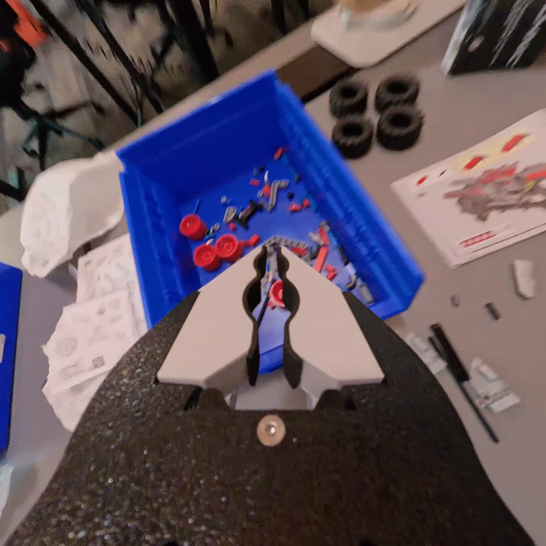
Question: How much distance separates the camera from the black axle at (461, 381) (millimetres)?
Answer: Approximately 215 mm.

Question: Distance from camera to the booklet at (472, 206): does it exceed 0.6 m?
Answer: no

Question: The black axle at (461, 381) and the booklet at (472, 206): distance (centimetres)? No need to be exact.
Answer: I'd say 19 cm.

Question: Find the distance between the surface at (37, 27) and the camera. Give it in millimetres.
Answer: Maybe 2365 mm.

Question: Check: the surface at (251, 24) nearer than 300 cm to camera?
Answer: yes

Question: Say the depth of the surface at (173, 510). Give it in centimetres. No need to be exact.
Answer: 4 cm.

